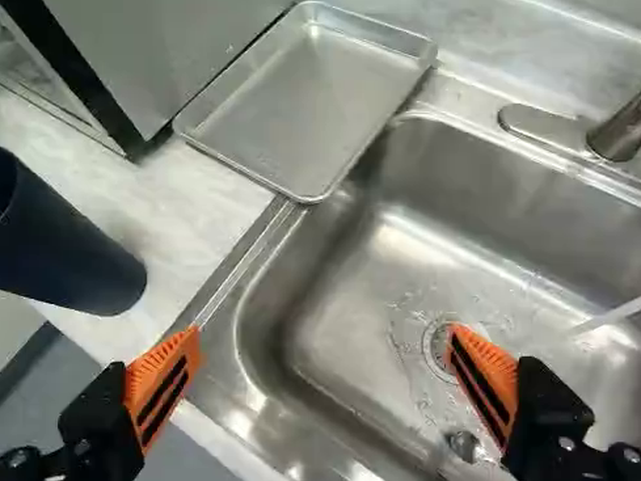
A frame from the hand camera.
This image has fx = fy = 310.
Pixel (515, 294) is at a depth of 20.5 inches.
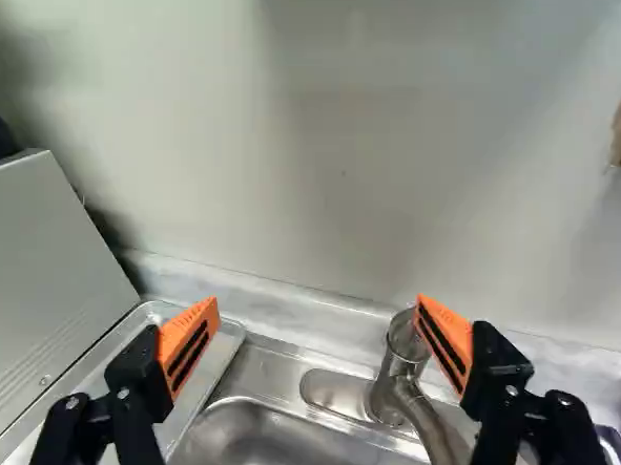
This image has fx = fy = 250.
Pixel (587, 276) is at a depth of 10.6 inches.
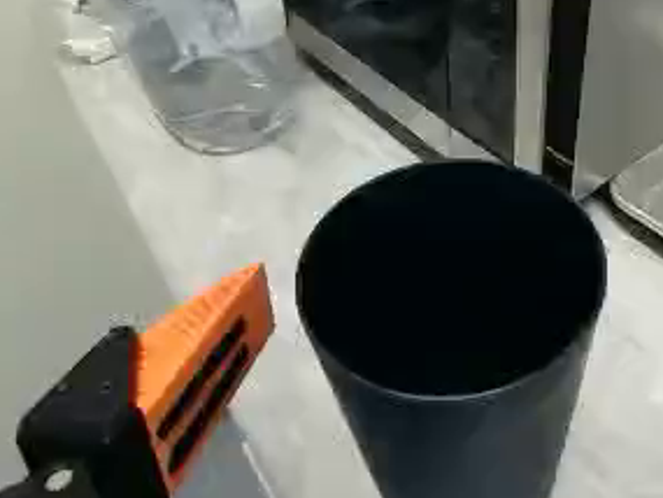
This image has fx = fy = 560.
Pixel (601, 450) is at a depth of 10.7 inches.
